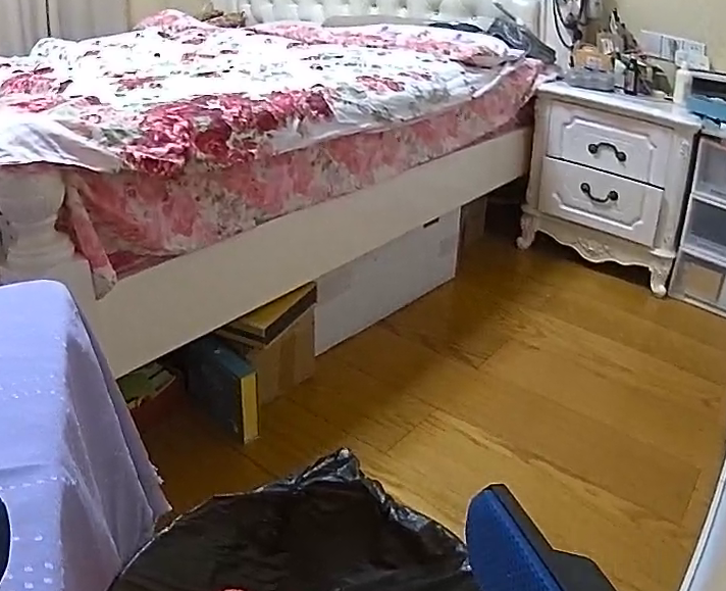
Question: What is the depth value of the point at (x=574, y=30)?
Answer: 2.03m

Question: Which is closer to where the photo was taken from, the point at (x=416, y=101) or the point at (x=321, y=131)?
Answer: the point at (x=321, y=131)

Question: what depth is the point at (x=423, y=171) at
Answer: 1.51m

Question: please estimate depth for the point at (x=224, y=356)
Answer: 1.16m

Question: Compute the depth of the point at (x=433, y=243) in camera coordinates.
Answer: 1.71m

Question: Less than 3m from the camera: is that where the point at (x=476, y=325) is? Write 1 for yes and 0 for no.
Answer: 1

